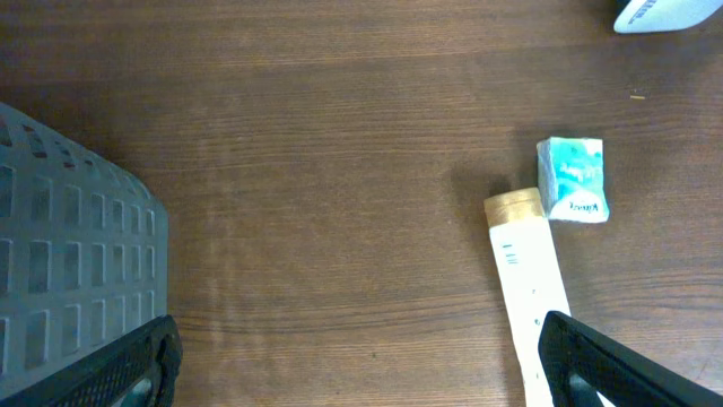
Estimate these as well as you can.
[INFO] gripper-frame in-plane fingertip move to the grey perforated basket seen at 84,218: 17.0 cm to the left, 3.3 cm down.
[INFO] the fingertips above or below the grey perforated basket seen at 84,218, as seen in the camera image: Below.
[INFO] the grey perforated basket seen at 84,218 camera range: 22.1 cm.
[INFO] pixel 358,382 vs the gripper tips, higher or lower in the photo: Lower.
